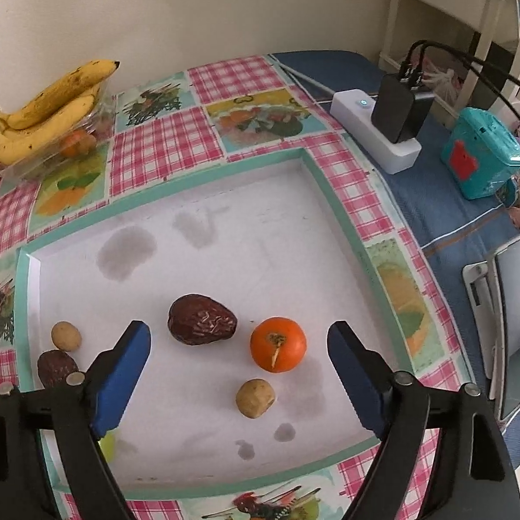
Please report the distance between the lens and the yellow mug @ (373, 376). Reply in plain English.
I can't answer that: there isn't a yellow mug in the photo.

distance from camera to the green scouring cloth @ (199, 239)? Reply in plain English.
The camera can't see the green scouring cloth from here.

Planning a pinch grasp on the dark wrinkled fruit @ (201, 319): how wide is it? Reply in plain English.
33 mm

